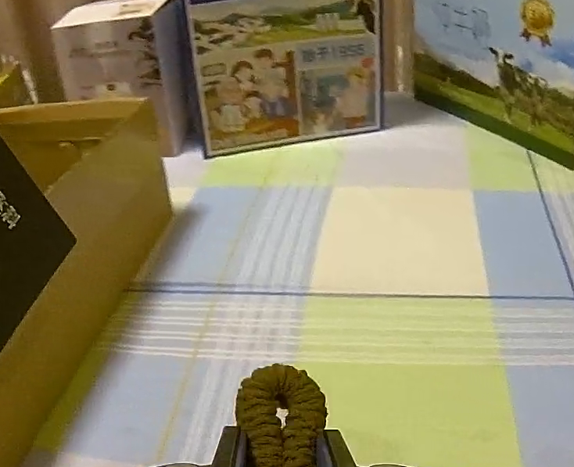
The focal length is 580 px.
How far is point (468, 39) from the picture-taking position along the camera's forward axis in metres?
0.679

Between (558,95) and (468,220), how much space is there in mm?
202

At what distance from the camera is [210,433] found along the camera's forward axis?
355mm

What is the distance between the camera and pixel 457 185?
603mm

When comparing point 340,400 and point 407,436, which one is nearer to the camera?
point 407,436

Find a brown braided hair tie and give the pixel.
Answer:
(282, 451)

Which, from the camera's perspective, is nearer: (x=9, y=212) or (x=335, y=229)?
(x=9, y=212)

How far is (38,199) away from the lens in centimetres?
19.5

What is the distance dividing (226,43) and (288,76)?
0.083m

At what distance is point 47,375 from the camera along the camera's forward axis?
1.225 ft

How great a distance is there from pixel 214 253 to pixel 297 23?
0.282 metres

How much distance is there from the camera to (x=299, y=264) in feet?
1.661

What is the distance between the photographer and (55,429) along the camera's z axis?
362 mm

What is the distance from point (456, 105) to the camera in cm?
74.2

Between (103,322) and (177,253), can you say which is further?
(177,253)

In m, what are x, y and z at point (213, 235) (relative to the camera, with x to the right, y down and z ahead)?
(-0.070, 0.002, 0.552)

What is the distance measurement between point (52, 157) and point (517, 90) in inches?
20.70

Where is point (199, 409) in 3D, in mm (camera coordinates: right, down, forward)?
(-59, 117, 375)
